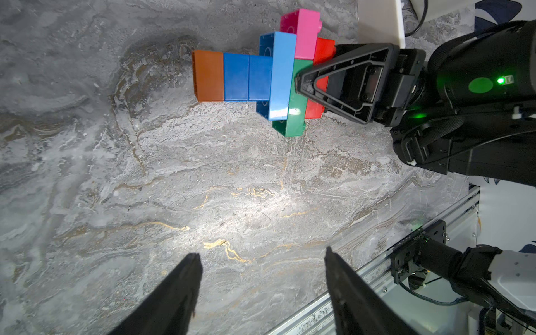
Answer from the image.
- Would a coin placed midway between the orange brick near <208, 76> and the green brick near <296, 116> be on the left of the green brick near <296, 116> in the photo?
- Yes.
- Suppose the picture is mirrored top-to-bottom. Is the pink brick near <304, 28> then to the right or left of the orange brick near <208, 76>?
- Right.
